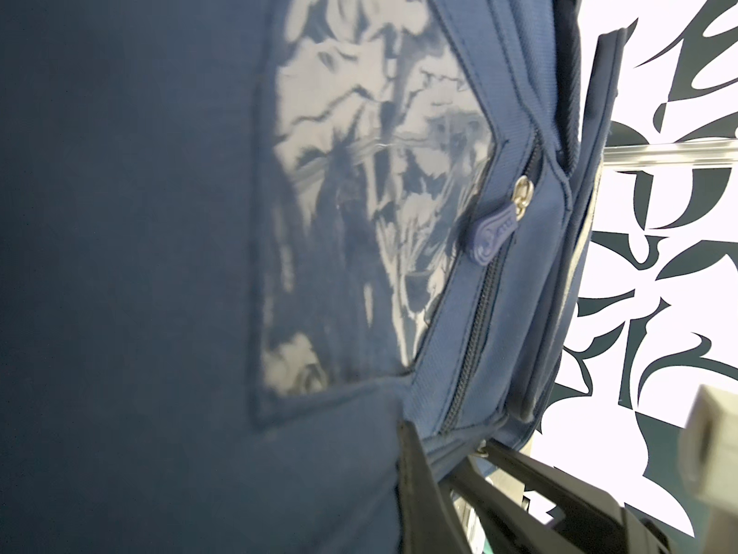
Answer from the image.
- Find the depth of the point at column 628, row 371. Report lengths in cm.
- Estimated at 60.4 cm.
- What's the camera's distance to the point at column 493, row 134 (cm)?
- Estimated at 10.7 cm.
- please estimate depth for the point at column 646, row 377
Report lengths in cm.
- That's 58.5 cm.
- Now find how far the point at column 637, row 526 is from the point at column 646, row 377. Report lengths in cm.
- Just about 63.9 cm.
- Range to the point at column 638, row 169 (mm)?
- Approximately 621 mm.
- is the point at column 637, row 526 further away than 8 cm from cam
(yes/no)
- yes
